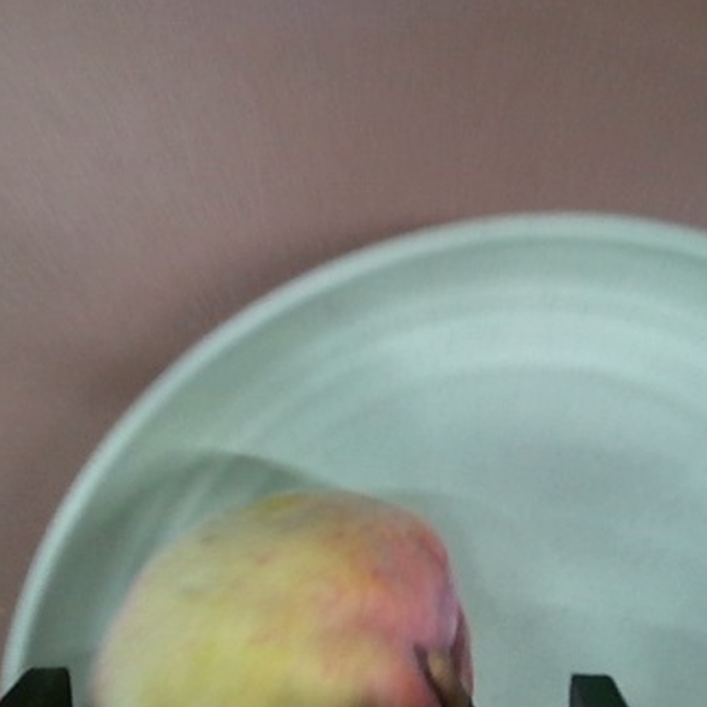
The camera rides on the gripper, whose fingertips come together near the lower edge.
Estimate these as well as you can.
- In which direction and by how much should the end effector translate sideways to align with the pinkish-yellow peach at column 289, row 699 (cm)?
- 0.5 centimeters to the left
